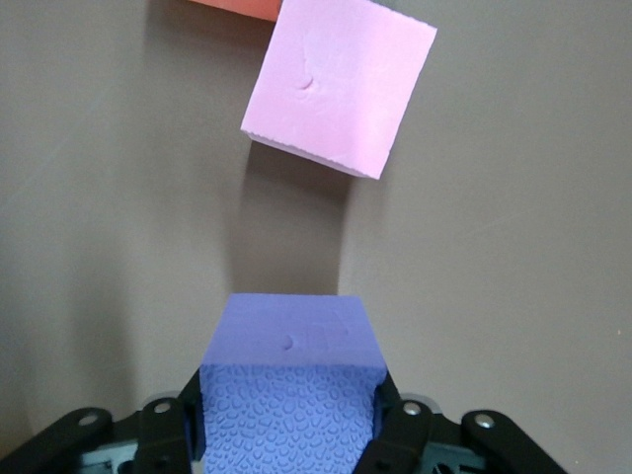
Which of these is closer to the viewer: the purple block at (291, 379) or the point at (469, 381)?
The purple block at (291, 379).

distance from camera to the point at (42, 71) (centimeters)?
19.3 centimeters.

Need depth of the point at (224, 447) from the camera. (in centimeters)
13.4 centimeters.

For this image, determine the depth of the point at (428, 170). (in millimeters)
219 millimeters.

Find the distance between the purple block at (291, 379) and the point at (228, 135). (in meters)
0.134 meters.

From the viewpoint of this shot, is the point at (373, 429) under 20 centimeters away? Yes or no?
Yes.

